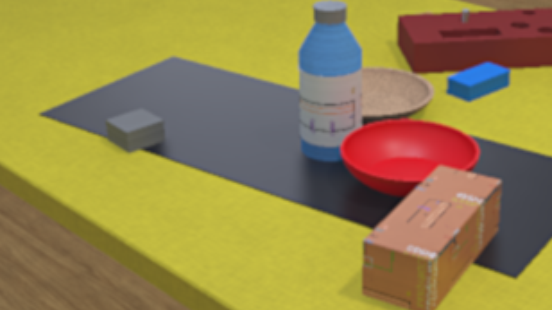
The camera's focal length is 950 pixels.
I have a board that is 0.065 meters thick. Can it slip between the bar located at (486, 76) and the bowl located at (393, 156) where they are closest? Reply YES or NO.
YES
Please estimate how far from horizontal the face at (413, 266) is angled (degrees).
89 deg
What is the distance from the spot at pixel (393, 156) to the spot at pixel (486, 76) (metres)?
0.198 meters
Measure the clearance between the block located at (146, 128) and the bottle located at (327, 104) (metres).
0.133 meters
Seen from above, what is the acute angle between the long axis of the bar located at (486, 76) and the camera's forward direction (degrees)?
53 deg
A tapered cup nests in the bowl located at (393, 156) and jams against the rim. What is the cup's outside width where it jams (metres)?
0.117 meters
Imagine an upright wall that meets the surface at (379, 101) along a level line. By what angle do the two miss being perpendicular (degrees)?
1 deg
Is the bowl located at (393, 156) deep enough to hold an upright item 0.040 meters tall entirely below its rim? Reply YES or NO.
NO
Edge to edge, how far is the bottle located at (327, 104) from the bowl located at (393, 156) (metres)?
0.005 meters
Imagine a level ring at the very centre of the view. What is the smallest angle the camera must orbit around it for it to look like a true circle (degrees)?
63 deg
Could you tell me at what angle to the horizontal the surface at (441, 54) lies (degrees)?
90 deg
